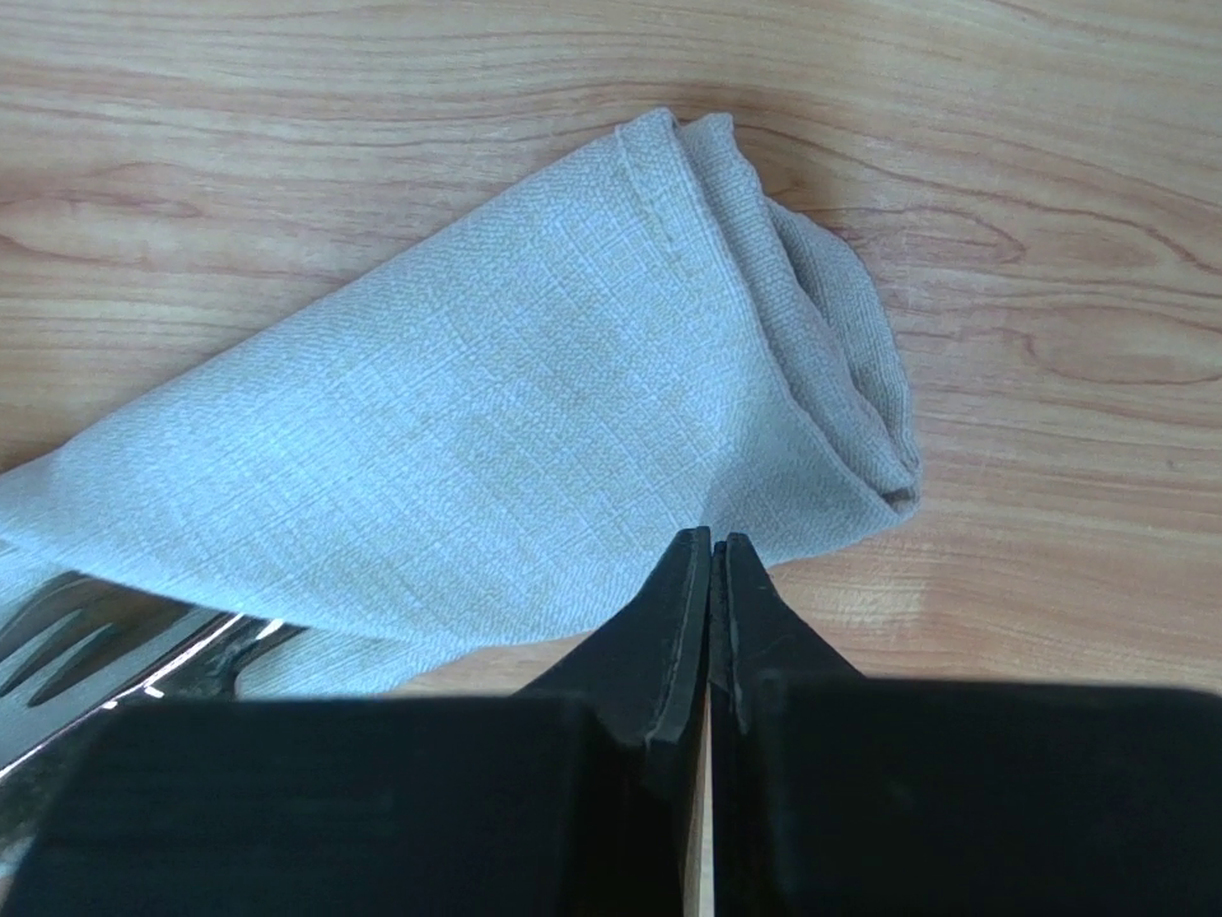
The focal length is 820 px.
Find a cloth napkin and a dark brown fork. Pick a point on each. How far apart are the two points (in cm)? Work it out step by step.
Cloth napkin: pixel (602, 377), depth: about 16.3 cm
Dark brown fork: pixel (111, 615), depth: about 18.9 cm
Gap in the image plane: about 12.9 cm
Depth gap = 18.9 - 16.3 = 2.6 cm
Distance = sqrt(gap in the image plane^2 + depth gap^2) = sqrt(12.9^2 + 2.6^2) = 13.2 cm
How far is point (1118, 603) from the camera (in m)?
0.185
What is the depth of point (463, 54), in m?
0.146
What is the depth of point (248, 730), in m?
0.034
